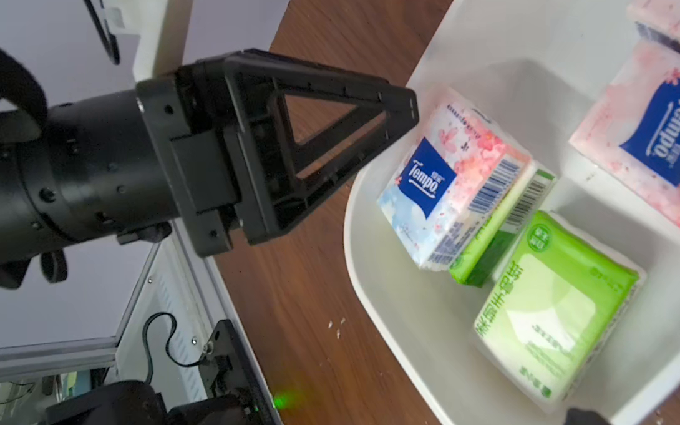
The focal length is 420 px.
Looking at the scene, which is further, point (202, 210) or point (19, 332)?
point (19, 332)

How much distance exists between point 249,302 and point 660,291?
13.60 inches

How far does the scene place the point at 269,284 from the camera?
1.342 feet

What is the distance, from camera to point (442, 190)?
0.208 m

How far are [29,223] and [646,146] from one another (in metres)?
0.256

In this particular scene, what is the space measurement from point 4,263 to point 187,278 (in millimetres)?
342

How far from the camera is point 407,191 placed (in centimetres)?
22.5

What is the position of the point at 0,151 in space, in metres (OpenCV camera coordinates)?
(-0.133, -0.023, 0.180)

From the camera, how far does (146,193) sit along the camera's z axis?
186 millimetres

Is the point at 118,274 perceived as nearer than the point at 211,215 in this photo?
No

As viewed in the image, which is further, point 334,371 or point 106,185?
point 334,371

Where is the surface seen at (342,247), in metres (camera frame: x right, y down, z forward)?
(0.004, 0.026, 0.338)

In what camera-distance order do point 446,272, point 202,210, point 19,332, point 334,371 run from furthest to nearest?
point 19,332
point 334,371
point 446,272
point 202,210

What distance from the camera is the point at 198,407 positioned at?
392 mm

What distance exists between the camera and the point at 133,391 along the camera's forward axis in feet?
1.151

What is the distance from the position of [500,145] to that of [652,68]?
0.221 ft

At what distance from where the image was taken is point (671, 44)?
0.547 ft

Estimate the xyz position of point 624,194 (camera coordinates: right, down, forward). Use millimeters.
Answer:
(138, -8, 190)

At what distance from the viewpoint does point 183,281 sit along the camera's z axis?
1.769 ft

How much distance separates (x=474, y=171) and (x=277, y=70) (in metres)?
0.100

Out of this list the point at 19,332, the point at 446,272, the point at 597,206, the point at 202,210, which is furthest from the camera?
the point at 19,332

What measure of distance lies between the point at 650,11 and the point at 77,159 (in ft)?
0.806

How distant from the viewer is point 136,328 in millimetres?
629
